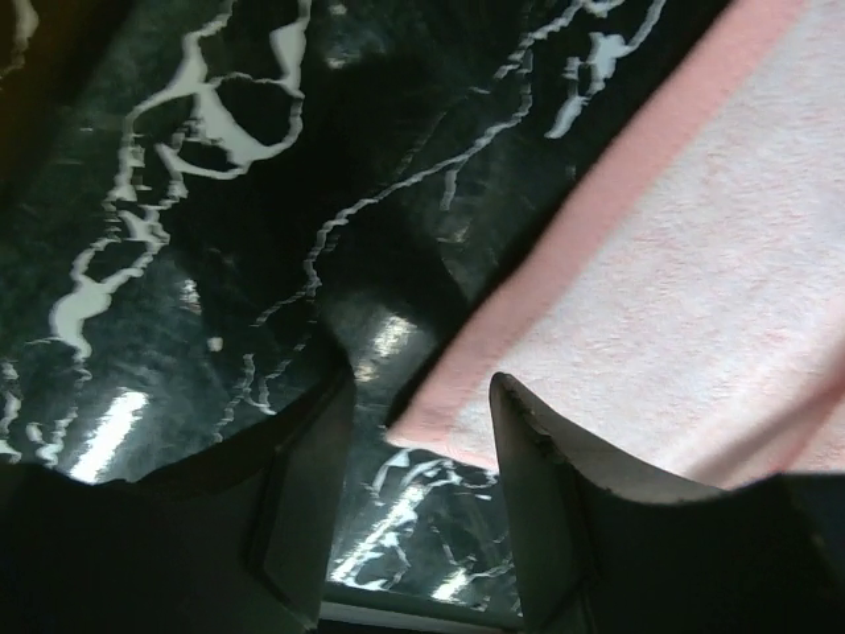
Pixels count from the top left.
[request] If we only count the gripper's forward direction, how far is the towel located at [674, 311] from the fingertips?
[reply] The towel located at [674, 311]: 4cm.
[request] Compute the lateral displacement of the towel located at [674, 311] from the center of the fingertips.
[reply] Roughly 9cm right.
